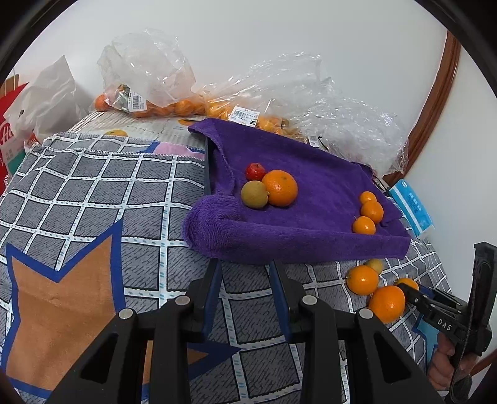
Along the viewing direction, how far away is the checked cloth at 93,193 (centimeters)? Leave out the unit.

13.9

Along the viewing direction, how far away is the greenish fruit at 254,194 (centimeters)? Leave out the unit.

17.9

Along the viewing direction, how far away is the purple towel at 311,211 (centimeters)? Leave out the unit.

22.7

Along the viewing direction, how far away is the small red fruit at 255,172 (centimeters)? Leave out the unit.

21.5

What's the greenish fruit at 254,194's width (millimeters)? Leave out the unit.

26

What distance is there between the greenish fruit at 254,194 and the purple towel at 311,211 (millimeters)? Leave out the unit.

88

